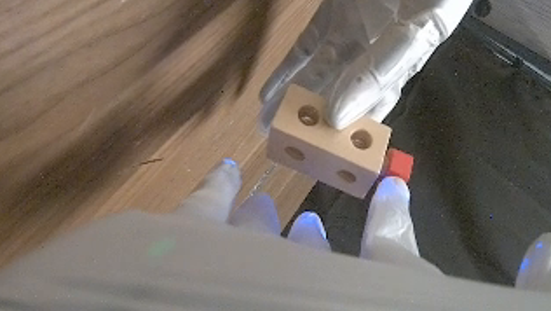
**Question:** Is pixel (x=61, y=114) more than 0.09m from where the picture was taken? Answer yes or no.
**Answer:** Yes

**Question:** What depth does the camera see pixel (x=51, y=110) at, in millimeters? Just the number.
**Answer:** 199

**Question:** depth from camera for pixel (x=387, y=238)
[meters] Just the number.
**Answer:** 0.122

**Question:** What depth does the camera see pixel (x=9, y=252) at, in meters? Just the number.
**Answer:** 0.218

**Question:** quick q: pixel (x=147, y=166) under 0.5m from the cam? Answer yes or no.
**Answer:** Yes

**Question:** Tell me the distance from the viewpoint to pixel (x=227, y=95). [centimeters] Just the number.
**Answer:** 32.1

